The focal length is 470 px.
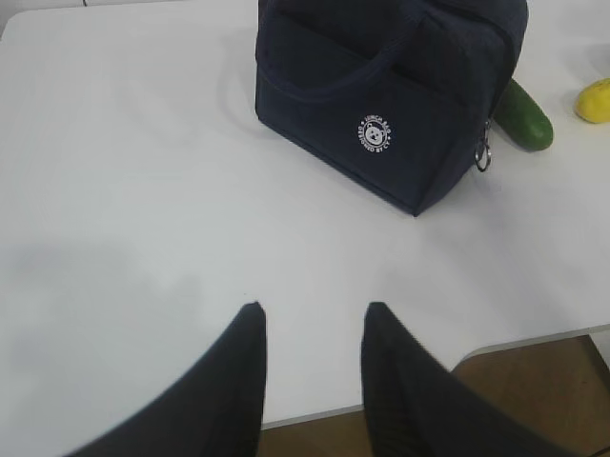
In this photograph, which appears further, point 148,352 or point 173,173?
point 173,173

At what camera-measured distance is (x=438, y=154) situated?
39.2 centimetres

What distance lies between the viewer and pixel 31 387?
13.35 inches

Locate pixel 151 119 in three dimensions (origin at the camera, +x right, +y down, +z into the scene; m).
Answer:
(-0.170, -0.103, 0.518)

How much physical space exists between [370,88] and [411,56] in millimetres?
46

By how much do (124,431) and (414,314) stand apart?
34.2cm

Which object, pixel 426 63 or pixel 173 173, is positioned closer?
pixel 426 63

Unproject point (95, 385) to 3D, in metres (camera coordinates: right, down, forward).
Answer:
(-0.151, 0.125, 0.342)

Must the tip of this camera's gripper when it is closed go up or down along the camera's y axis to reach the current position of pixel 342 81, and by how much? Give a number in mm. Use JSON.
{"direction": "up", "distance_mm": 137}

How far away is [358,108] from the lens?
0.403m

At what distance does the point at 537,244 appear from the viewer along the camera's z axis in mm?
434

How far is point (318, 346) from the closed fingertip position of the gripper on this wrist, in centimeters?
25.5

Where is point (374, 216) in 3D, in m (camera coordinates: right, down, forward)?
(0.066, 0.004, 0.447)

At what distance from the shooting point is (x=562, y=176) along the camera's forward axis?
0.489 metres

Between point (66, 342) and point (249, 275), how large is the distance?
5.80 inches

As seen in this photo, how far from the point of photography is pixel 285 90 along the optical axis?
0.375 meters

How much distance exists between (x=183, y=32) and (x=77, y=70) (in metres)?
0.143

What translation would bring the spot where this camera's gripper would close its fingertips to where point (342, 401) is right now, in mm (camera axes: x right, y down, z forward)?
(24, 101, 220)

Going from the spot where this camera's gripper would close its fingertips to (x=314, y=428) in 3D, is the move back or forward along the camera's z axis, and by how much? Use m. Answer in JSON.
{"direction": "forward", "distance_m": 0.216}

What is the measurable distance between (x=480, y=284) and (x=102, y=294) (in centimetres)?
31.8

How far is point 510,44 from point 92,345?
38.8cm

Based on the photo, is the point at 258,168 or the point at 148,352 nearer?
the point at 148,352

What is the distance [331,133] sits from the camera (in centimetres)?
44.6

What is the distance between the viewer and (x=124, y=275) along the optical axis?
1.305 ft

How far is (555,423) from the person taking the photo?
924 mm

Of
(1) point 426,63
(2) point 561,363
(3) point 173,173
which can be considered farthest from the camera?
(2) point 561,363

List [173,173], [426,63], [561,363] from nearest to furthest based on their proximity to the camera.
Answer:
[426,63], [173,173], [561,363]
